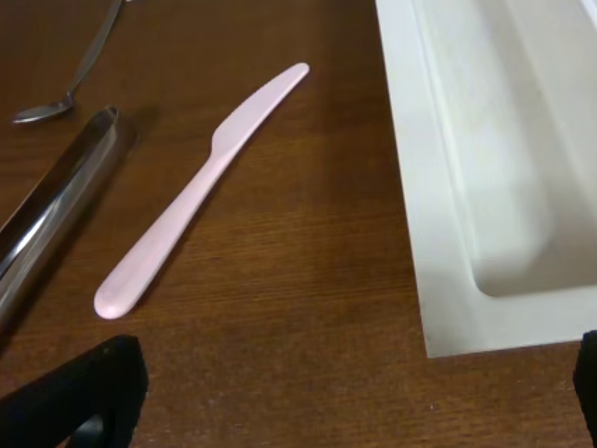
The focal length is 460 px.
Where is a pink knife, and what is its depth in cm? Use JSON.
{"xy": [129, 278], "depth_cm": 21.8}
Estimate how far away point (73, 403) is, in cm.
7.3
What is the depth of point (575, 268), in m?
0.189
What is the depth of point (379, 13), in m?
0.215
